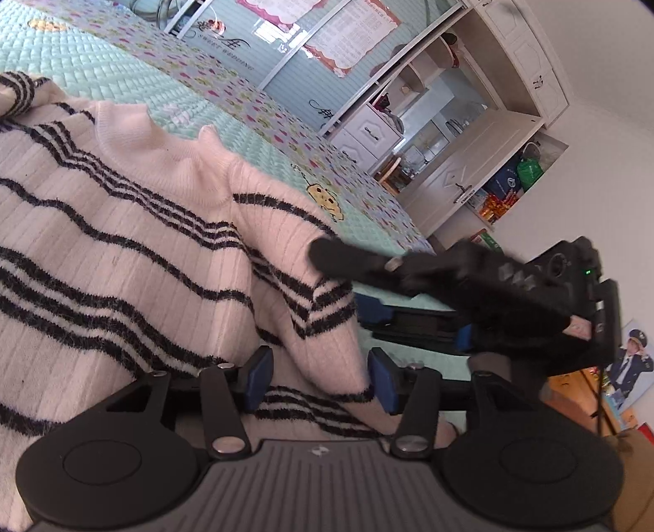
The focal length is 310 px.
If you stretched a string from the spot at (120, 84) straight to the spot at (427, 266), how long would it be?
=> Around 37.3 centimetres, point to point.
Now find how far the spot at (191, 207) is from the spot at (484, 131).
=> Straight line: 312.6 centimetres.
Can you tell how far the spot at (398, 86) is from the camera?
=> Maybe 221.6 centimetres.
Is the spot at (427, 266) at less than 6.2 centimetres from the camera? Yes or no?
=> no
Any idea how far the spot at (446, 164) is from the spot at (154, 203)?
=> My estimate is 308.1 centimetres.
